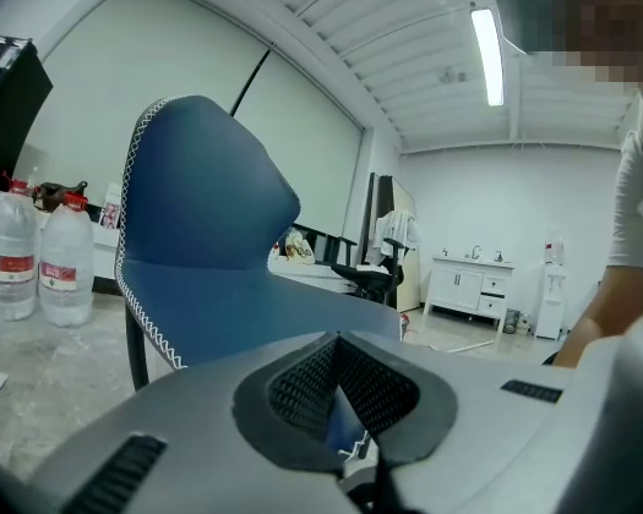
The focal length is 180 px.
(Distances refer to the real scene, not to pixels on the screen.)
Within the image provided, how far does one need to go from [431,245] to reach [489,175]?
1.532m

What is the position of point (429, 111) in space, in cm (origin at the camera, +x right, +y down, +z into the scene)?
(164.5, -225.5, 209.2)

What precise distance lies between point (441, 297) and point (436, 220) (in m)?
1.343

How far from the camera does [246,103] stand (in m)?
1.364

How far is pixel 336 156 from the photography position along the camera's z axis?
7.457 ft

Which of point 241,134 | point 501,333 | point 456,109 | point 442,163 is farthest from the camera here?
point 442,163

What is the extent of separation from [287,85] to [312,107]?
416mm

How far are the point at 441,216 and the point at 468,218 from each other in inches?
17.35

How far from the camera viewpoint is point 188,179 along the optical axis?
0.308 m

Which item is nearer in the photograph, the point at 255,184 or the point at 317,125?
the point at 255,184

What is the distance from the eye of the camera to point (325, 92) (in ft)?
6.272

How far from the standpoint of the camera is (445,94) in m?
1.672

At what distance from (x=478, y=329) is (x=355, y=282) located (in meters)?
1.527

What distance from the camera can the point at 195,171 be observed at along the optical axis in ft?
1.043

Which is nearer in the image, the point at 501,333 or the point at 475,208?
the point at 501,333

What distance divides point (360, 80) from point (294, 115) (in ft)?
4.057

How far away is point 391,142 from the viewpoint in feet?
9.358

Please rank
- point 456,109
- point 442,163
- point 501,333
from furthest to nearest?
point 442,163 → point 456,109 → point 501,333

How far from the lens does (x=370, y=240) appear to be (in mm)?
2375

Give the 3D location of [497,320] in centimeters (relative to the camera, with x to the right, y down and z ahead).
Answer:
(219.2, 84.8, 169.7)

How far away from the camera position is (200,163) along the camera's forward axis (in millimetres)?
323

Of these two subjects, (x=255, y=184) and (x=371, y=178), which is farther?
(x=371, y=178)

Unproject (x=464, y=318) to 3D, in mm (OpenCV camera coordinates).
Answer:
(1872, 857, 1991)
